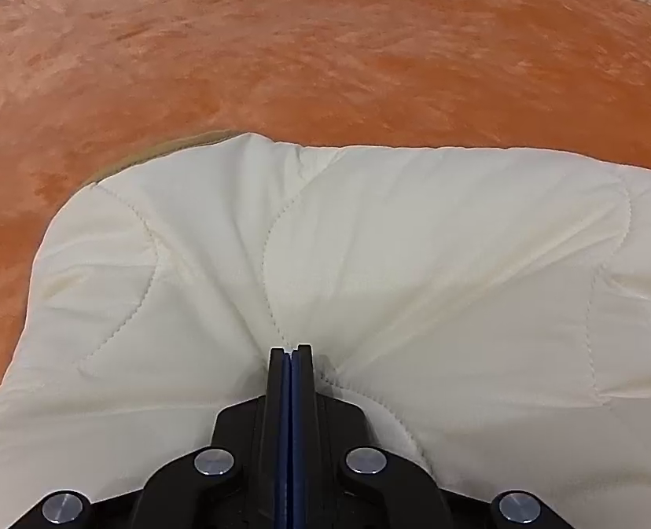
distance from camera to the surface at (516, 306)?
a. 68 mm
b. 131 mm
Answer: b.
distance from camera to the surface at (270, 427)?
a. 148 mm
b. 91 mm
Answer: b.
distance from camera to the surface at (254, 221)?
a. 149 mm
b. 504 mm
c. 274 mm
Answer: a.
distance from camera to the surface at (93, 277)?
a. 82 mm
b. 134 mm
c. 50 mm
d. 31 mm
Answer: b.
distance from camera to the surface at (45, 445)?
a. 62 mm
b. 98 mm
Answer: b.
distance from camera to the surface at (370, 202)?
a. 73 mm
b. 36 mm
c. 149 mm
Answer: c.
